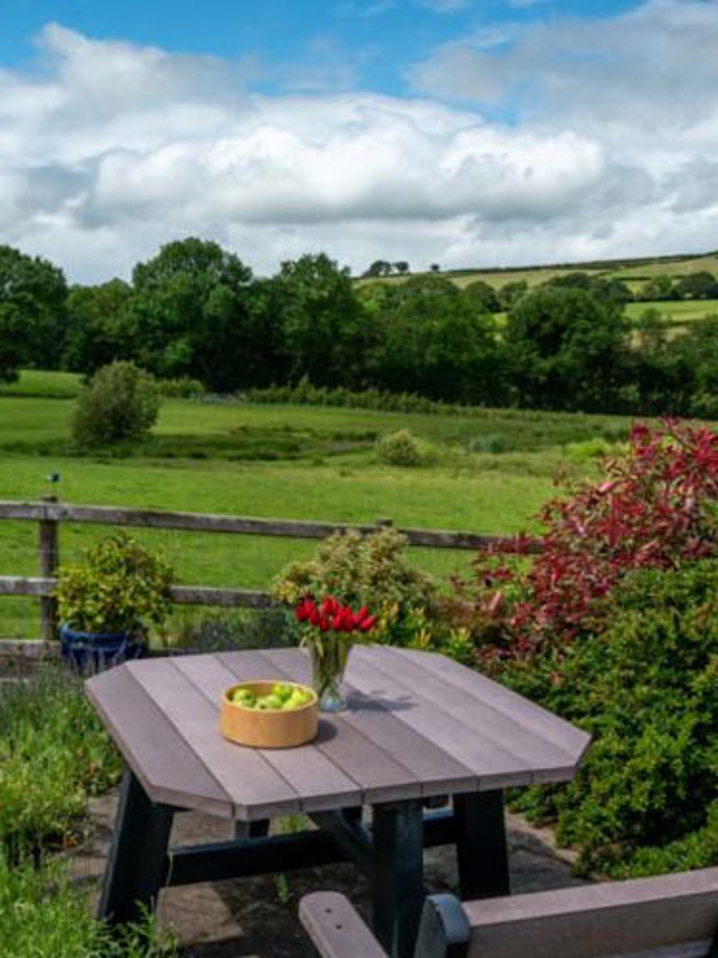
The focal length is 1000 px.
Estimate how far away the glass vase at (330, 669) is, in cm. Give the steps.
Edges: (333, 637), (322, 710)
Real size: about 27.0 cm
Size in pixels = sqrt((333 - 322)^2 + (710 - 637)^2) = 74 px
Depth = focal length * real size / size in pixels = 1000 * 27.0 / 74 = 364.9 cm
